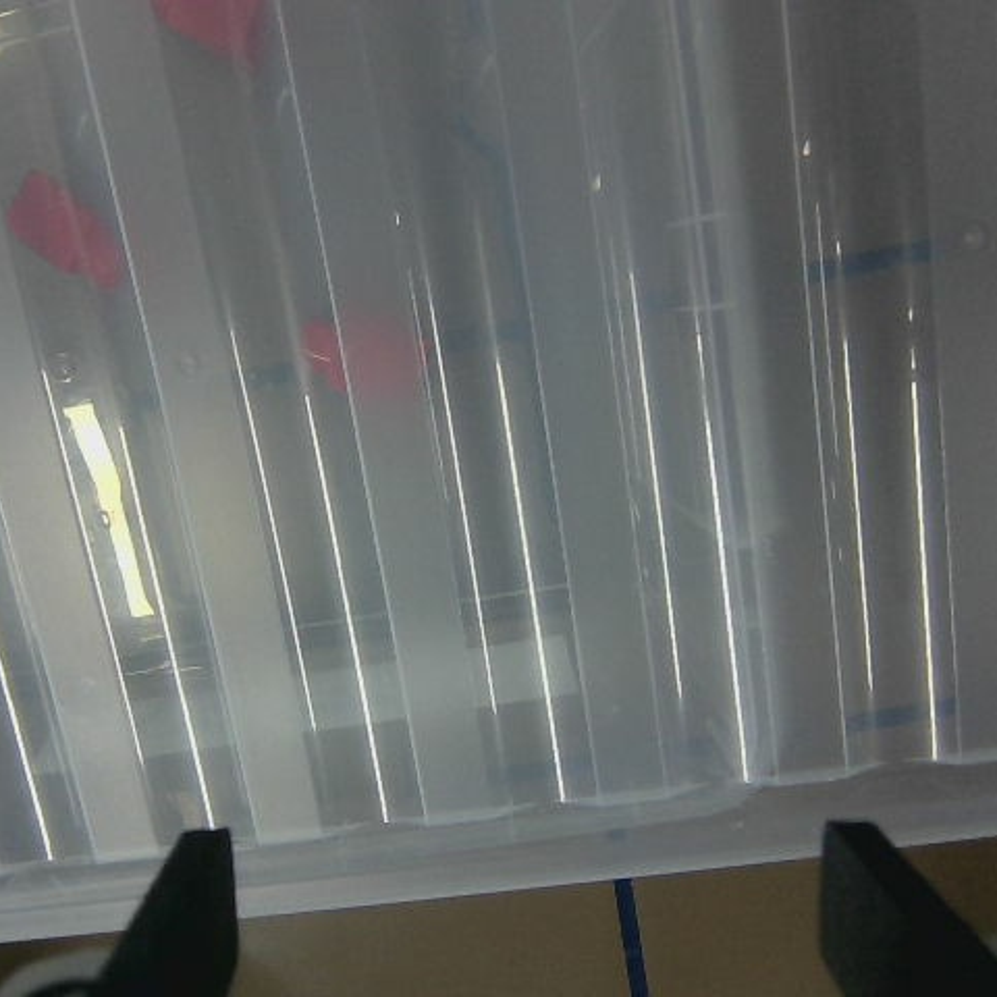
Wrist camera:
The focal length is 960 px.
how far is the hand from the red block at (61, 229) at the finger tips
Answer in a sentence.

The separation between the fingertips and the red block at (61, 229) measures 25 centimetres.

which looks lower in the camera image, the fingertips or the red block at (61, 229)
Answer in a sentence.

The fingertips are lower in the camera image.

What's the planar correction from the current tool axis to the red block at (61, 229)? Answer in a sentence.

To line the gripper up with the red block at (61, 229) in its own frame, it should move 14 centimetres to the left and 13 centimetres up.

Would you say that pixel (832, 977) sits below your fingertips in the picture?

Yes.

